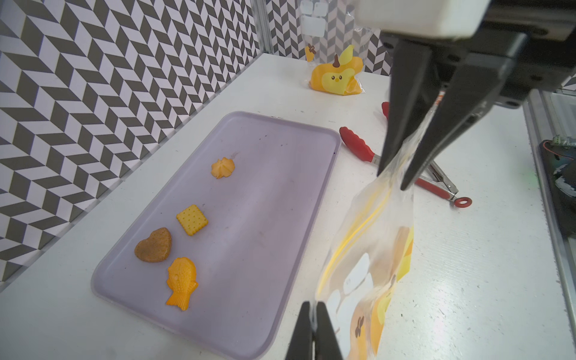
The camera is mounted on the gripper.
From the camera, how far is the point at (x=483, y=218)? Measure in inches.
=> Estimated at 12 in.
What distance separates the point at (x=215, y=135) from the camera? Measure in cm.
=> Roughly 45 cm.
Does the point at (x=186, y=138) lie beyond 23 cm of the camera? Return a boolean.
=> true
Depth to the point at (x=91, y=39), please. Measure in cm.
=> About 34 cm.
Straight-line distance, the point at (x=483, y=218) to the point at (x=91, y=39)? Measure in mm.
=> Somewhere around 688 mm.
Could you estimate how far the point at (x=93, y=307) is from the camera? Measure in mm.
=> Estimated at 273 mm.
